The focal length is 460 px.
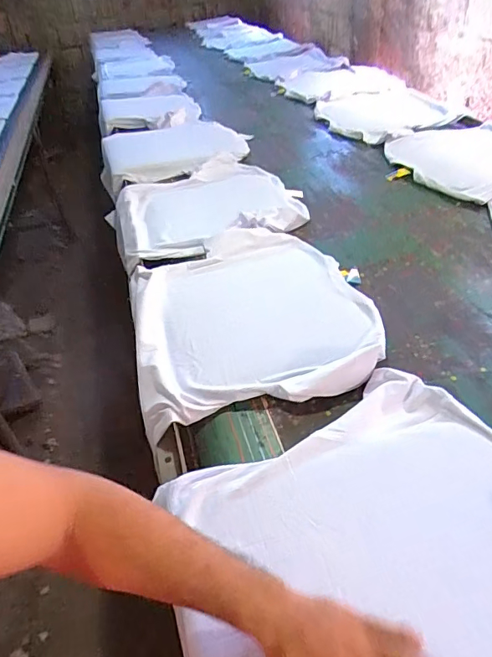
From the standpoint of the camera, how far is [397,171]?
135.3 centimetres

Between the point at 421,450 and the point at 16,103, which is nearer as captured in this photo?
the point at 421,450

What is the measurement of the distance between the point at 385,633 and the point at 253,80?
2.60 meters

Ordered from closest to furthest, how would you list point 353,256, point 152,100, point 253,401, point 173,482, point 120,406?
point 173,482, point 253,401, point 353,256, point 120,406, point 152,100

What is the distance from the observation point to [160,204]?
1.42 metres

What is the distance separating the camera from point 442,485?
607 millimetres

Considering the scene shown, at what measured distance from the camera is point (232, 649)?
47.5cm

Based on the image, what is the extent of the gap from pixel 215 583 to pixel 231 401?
358 millimetres

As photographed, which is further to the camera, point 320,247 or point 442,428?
point 320,247

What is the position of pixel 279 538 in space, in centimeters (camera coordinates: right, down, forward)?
(4.0, 25.6, 56.7)

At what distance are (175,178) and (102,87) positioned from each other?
1.29m

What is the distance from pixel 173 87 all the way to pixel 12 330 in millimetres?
1461

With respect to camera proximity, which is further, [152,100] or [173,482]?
[152,100]

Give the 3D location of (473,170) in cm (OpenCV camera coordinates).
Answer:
(64.2, -44.5, 131.2)

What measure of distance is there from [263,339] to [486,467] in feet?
1.39

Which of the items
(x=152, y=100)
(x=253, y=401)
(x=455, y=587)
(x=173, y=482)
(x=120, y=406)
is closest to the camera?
(x=455, y=587)

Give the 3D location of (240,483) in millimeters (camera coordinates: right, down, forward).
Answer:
(-7, 209, 626)

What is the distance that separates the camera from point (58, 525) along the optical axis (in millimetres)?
375

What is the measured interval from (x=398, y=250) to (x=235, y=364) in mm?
503

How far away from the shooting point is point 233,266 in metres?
1.09

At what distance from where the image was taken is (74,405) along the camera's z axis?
2031 millimetres

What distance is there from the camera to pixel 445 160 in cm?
137.2

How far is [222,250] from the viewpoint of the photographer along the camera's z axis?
1.12 m
